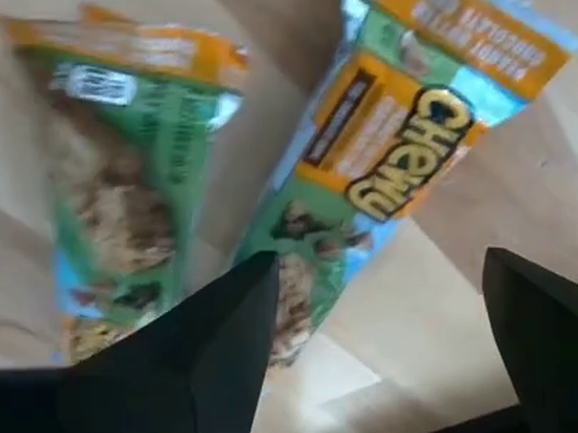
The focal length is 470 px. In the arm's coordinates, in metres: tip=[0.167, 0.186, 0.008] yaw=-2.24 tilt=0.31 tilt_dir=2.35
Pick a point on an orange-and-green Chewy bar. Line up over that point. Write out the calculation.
Orange-and-green Chewy bar: at (409, 158)
Where the gripper would land: (379, 248)
Gap right in the image ≈ 0.004 m
Gap up in the image ≈ 0.025 m
Image right, in the arm's axes = (cos(yaw), sin(yaw)) = (cos(-2.24), sin(-2.24)) = (-0.620, -0.784)
Image up, in the arm's axes = (-sin(yaw), cos(yaw)) = (0.784, -0.620)
Move = gap right × image right + gap up × image up = 0.004 × (-0.620, -0.784) + 0.025 × (0.784, -0.620) = (0.017, -0.019) m
Goal = tip + move = (0.167, 0.186) + (0.017, -0.019) = (0.184, 0.167) m
Distance to move = √(0.017² + (-0.019)²) = 0.025 m
Lined up already (within 0.02 m)? 0.025 ≥ 0.02, so no
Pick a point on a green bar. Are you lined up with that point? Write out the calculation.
Green bar: at (117, 201)
Where the gripper would land: (379, 248)
Gap right in the image ≈ -0.064 m
Gap up in the image ≈ 0.011 m
Image right, in the arm's axes = (cos(yaw), sin(yaw)) = (cos(-2.24), sin(-2.24)) = (-0.620, -0.784)
Image up, in the arm's axes = (-sin(yaw), cos(yaw)) = (0.784, -0.620)
Move = gap right × image right + gap up × image up = -0.064 × (-0.620, -0.784) + 0.011 × (0.784, -0.620) = (0.048, 0.043) m
Goal = tip + move = (0.167, 0.186) + (0.048, 0.043) = (0.215, 0.229) m
Distance to move = √(0.048² + 0.043²) = 0.064 m
Lined up (within 0.02 m)? 0.064 ≥ 0.02, so no
